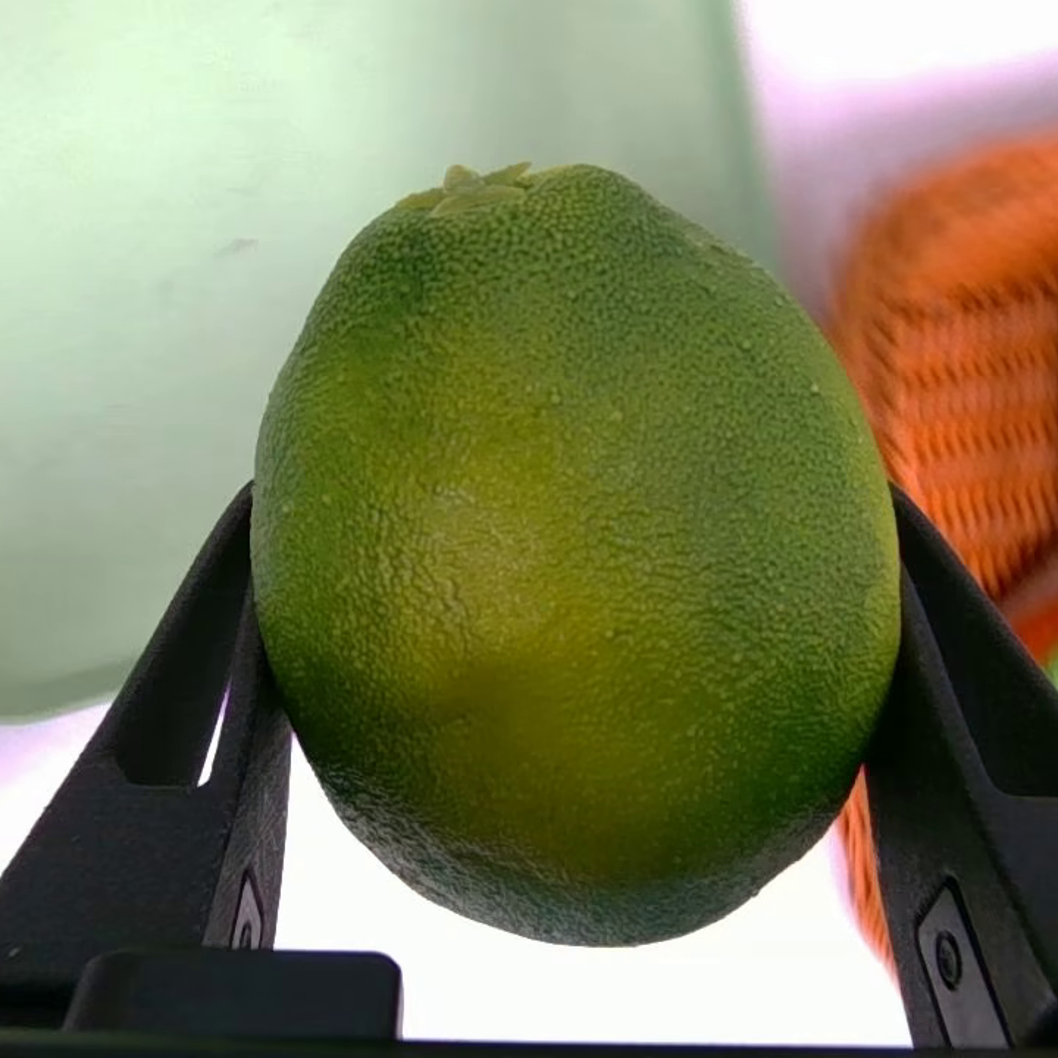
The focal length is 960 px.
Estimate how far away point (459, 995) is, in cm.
31.5
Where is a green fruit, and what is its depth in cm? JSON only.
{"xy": [578, 560], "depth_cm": 8.0}
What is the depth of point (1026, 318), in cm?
32.1
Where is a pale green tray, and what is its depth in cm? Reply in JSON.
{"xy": [49, 188], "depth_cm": 24.6}
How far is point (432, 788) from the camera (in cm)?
8.8
